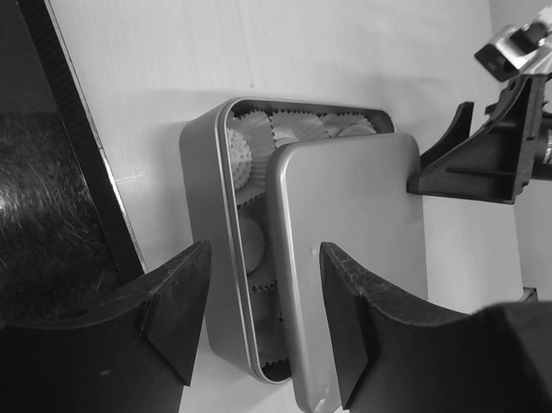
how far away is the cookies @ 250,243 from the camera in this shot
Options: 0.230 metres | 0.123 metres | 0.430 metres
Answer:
0.230 metres
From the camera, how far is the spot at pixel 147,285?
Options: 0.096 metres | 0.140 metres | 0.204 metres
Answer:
0.096 metres
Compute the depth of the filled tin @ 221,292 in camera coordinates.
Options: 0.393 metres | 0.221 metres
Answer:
0.221 metres
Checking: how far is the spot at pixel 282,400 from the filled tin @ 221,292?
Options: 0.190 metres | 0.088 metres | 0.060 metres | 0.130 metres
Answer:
0.130 metres
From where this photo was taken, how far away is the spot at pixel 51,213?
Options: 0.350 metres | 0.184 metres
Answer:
0.184 metres
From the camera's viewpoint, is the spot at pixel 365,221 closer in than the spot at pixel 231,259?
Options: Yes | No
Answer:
No
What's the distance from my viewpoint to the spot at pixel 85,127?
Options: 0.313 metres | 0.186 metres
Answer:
0.186 metres
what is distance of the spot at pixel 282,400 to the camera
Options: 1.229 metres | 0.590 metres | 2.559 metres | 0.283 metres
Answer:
0.283 metres
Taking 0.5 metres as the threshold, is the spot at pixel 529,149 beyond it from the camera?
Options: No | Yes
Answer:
No
